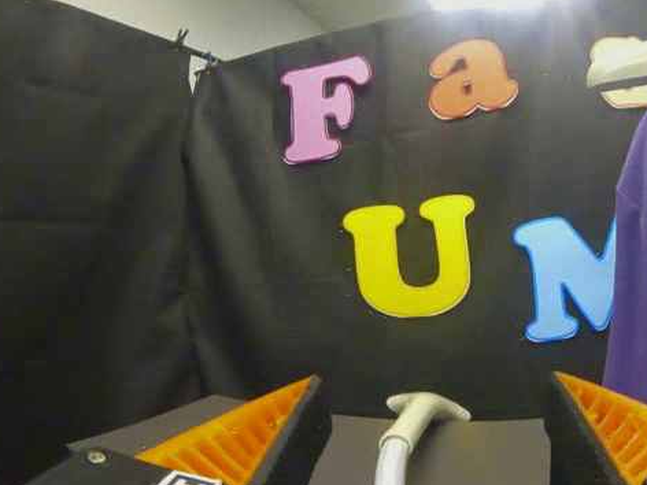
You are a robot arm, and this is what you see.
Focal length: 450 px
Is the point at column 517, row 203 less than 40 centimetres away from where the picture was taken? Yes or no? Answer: no
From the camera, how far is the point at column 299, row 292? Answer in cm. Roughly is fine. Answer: 104 centimetres
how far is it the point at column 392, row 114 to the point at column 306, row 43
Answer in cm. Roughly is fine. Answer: 36 centimetres
